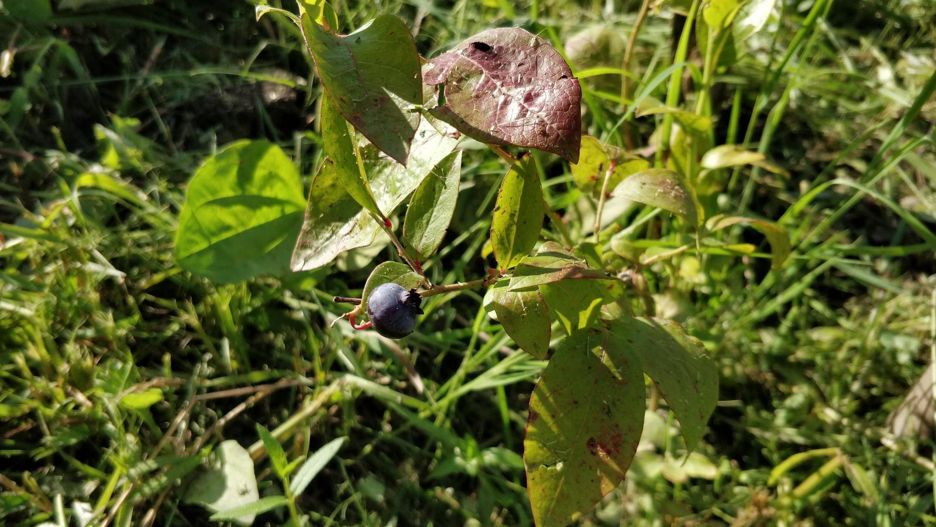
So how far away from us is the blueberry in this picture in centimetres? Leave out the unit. 19.3
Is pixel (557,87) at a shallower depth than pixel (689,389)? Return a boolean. true
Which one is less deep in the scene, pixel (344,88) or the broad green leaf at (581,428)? pixel (344,88)
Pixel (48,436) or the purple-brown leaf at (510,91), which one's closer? purple-brown leaf at (510,91)
